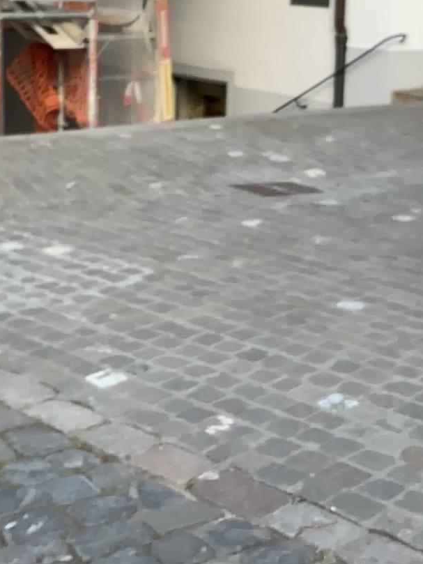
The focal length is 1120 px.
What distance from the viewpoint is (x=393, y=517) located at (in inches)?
100

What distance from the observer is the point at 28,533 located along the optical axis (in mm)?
2476

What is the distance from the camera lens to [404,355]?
3517mm

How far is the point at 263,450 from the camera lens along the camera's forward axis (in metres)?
2.89

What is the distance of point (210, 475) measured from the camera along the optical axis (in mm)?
2753

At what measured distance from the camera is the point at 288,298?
409 cm

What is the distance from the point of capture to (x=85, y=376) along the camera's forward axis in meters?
3.35
